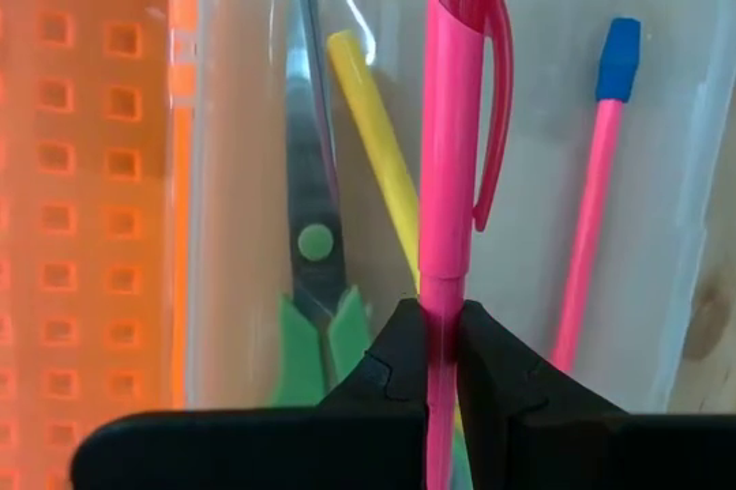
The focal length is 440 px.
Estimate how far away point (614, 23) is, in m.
0.134
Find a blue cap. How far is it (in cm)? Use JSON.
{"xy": [619, 60], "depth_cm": 13.4}
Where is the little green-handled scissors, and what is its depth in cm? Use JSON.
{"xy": [322, 315], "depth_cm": 13.3}
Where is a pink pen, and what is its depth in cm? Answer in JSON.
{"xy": [440, 164], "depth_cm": 8.5}
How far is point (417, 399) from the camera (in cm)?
6.3
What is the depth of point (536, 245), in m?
0.152
